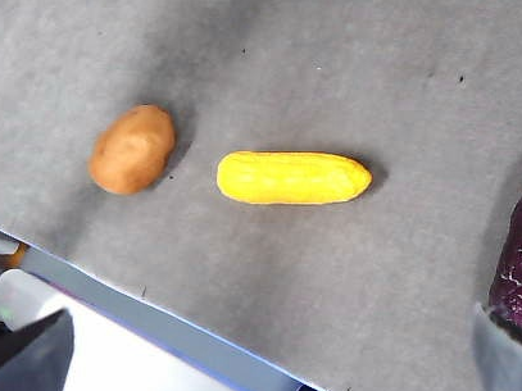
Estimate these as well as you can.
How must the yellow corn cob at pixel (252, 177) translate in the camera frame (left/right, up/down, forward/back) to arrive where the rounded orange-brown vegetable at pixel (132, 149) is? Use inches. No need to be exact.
left by 4 / up by 1 / forward by 3
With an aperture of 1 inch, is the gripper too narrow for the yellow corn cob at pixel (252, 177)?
yep
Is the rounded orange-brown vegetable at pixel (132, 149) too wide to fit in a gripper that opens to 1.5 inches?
yep
